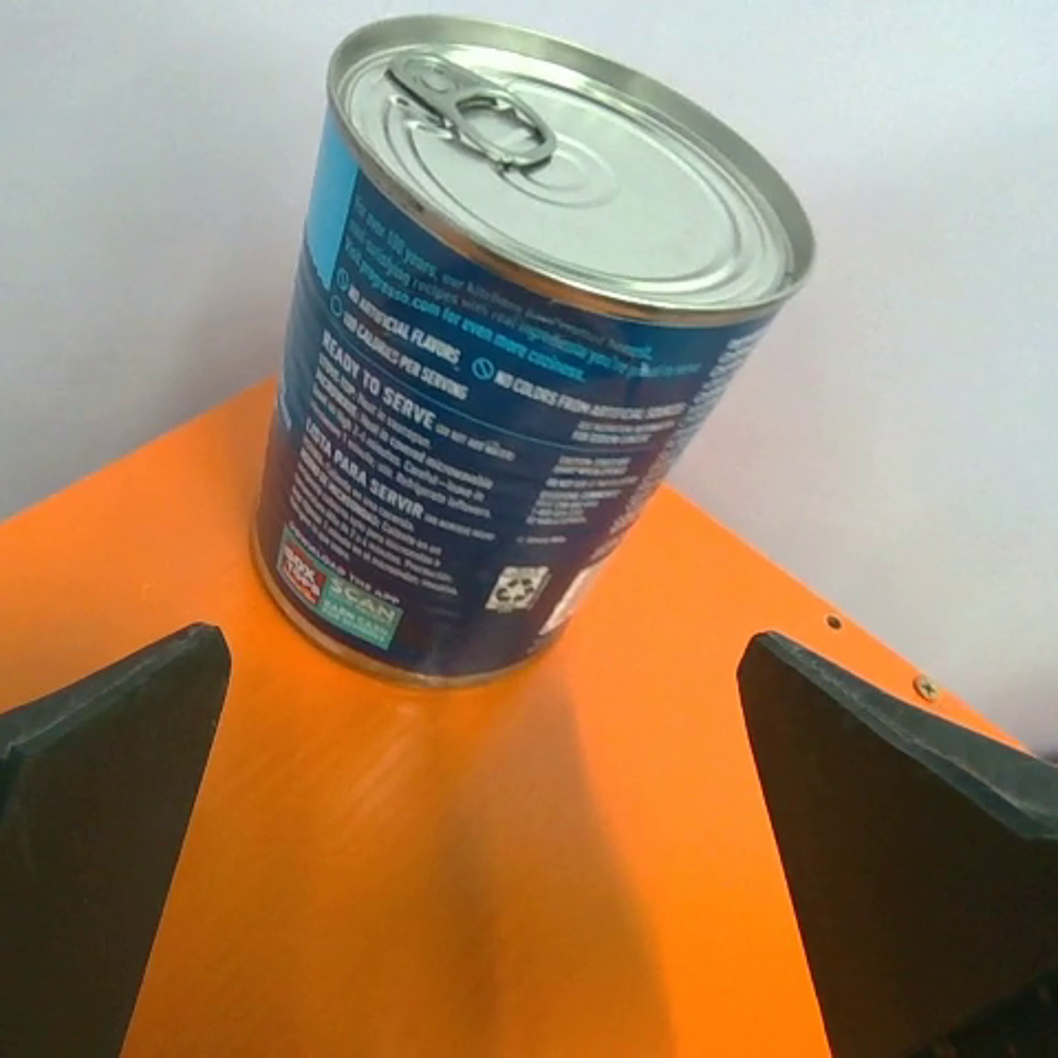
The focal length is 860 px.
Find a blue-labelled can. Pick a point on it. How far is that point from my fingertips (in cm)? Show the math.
Where the fingertips would meet: at (472, 649), depth ≈ 14.9 cm
Blue-labelled can: at (512, 353), depth ≈ 12.6 cm
Forward = object depth − fingertip depth = 12.6 − 14.9 = -2.3 cm
Right of the fingertips ≈ 0.6 cm
Down from the fingertips ≈ -4.6 cm
Total distance = √(forward² + right² + down²) = √((-2.3)² + 0.6² + (-4.6)²) = 5.2 cm
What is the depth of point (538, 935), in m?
0.170
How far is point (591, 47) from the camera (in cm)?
24.9
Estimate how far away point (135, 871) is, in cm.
11.4
